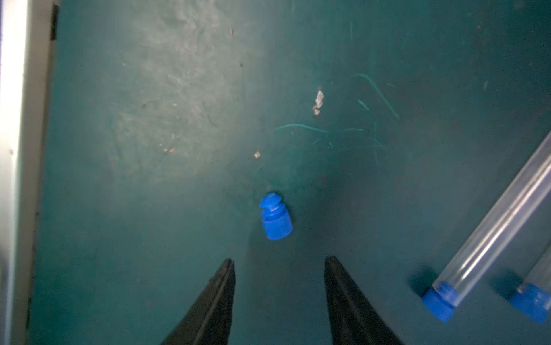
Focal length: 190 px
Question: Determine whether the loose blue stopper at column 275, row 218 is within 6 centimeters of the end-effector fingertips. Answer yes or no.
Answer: yes

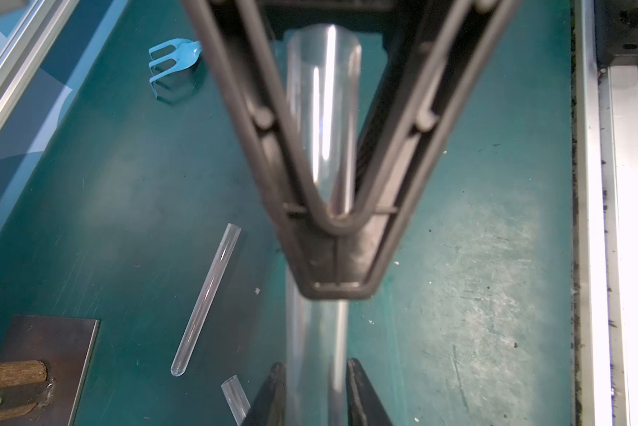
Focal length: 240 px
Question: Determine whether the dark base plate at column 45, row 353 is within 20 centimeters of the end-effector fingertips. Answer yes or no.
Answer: no

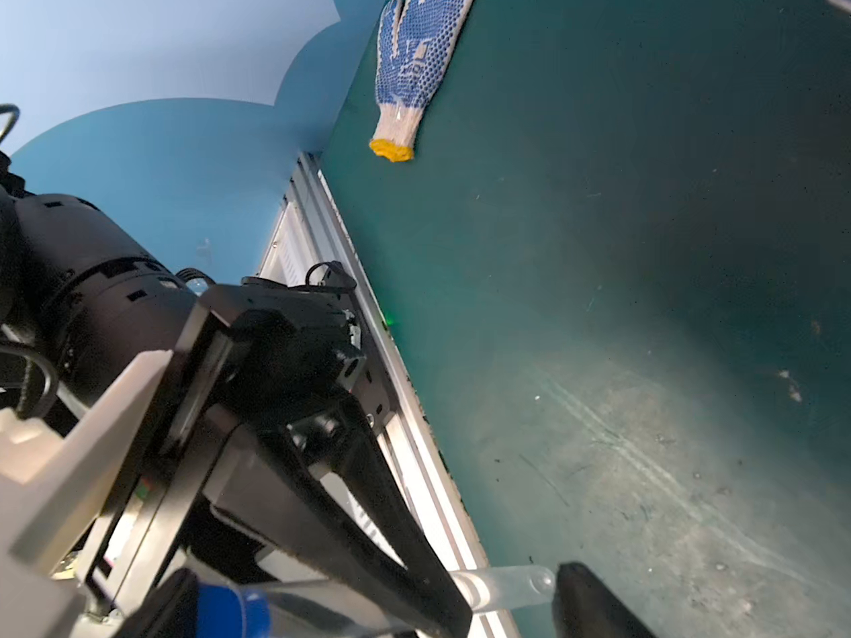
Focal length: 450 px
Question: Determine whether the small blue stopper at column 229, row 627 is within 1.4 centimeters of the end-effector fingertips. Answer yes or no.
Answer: no

